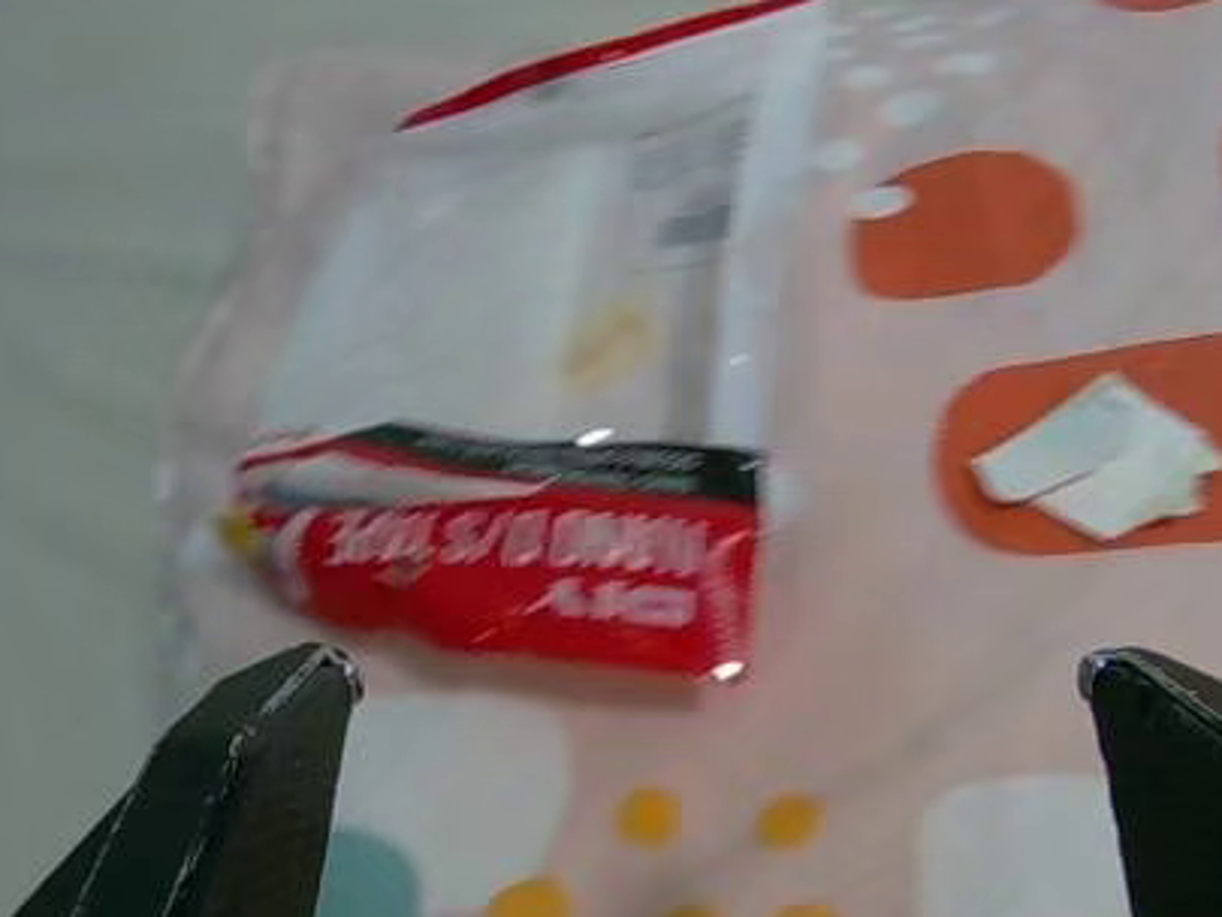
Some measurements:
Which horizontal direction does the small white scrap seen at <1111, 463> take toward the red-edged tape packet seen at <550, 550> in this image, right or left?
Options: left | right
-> left
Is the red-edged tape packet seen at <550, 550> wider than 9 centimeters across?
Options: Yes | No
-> No
